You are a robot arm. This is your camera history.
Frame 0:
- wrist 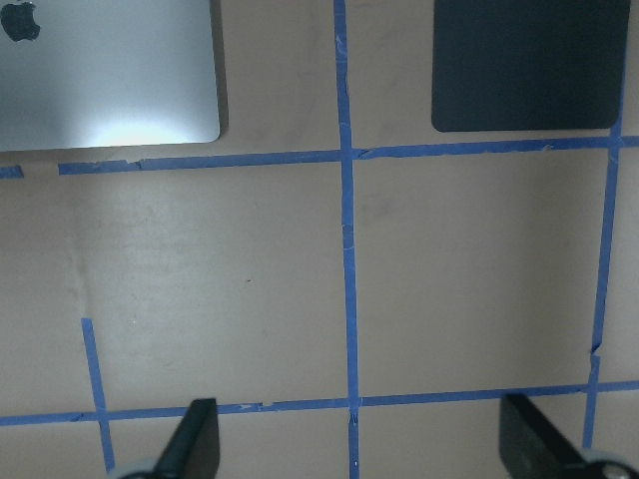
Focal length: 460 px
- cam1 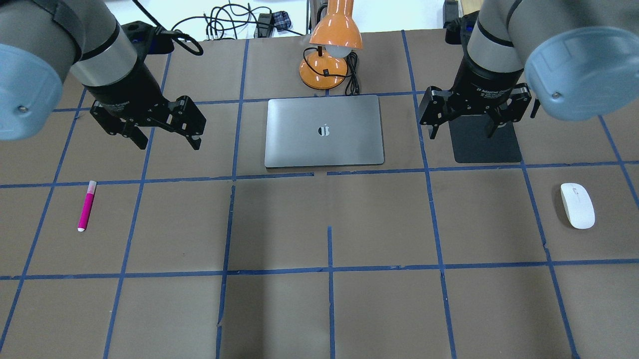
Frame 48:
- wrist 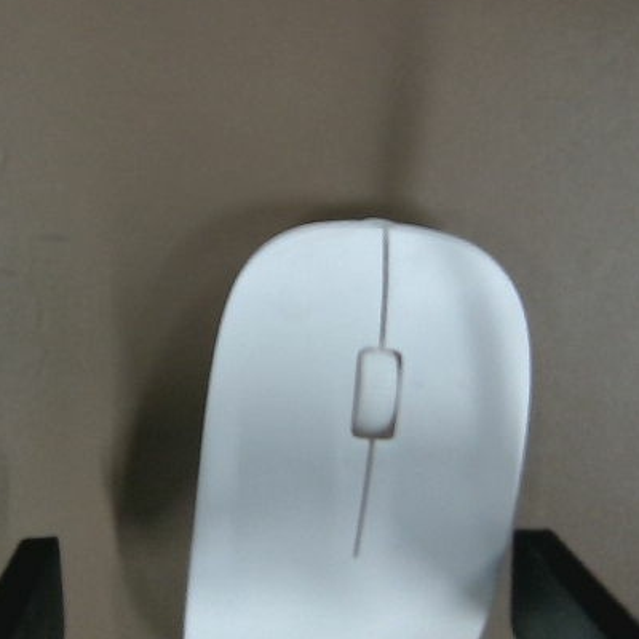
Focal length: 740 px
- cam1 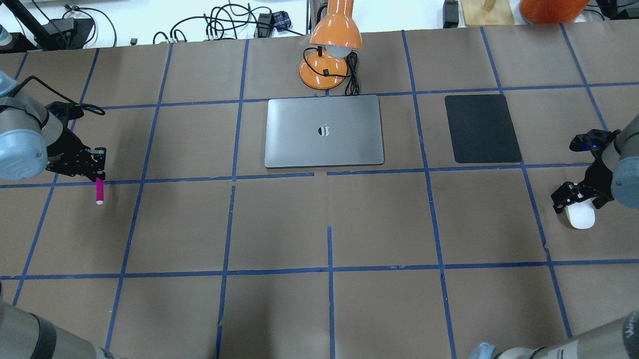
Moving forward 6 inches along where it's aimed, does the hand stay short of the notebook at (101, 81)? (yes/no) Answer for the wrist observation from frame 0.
Yes
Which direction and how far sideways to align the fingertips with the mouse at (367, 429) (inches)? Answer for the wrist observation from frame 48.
Right by 0.5 inches
